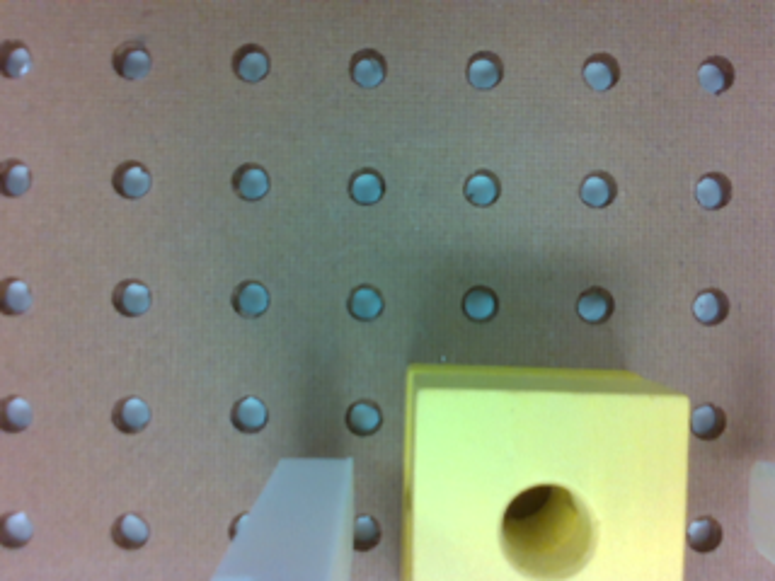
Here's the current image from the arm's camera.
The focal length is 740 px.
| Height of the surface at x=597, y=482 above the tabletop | 3.1 centimetres |
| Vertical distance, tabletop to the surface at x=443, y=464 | 3.1 centimetres |
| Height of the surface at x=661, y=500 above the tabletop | 3.1 centimetres |
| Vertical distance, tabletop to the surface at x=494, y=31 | 0.0 centimetres |
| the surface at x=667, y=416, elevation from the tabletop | 3.1 centimetres |
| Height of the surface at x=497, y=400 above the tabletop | 3.0 centimetres |
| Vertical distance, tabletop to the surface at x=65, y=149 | 0.0 centimetres |
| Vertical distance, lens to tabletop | 16.3 centimetres |
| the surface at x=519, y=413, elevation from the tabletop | 3.0 centimetres |
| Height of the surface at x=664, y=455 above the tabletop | 3.1 centimetres |
